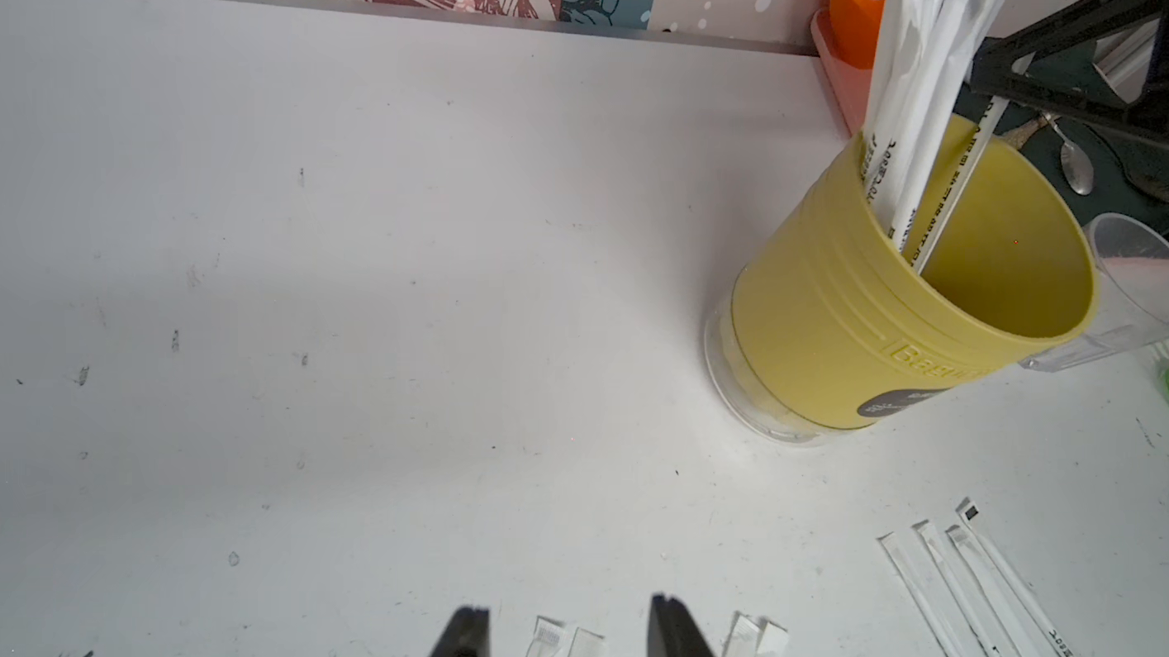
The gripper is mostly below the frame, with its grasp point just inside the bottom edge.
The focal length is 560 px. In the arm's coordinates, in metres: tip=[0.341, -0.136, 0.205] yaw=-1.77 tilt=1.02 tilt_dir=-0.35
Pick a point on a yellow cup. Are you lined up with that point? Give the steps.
Yellow cup: at (862, 305)
Spot straight below the gripper: (472, 645)
Error right in the picture ≈ 0.139 m
Error up in the picture ≈ 0.113 m
Picture right, in the arm's axes = (cos(yaw), sin(yaw)) = (cos(-1.77), sin(-1.77)) = (-0.198, -0.980)
Picture up, in the arm's axes = (-sin(yaw), cos(yaw)) = (0.980, -0.198)
Move = error right * picture right + error up * picture up = 0.139 * (-0.198, -0.980) + 0.113 * (0.980, -0.198) = (0.083, -0.159) m
Goal = tip + move = (0.341, -0.136) + (0.083, -0.159) = (0.424, -0.295) m
Length of the move = sqrt(0.083^2 + (-0.159)^2) = 0.179 m
Lined up (within 0.02 m)? 0.179 >= 0.02, so no
